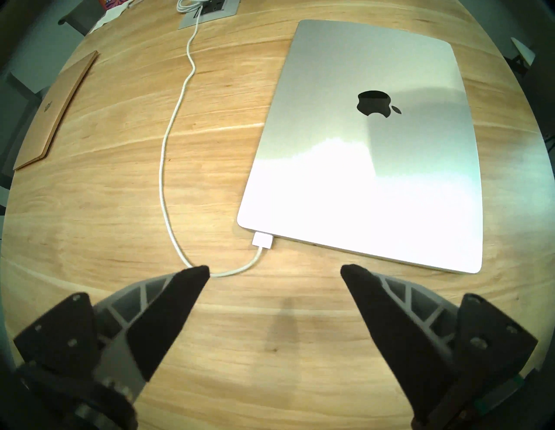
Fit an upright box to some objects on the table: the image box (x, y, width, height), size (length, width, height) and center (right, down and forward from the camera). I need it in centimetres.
- silver laptop: [237, 20, 246, 253]; [30.2, 22.1, 1.9]; [10.4, -11.0, 21.3] cm

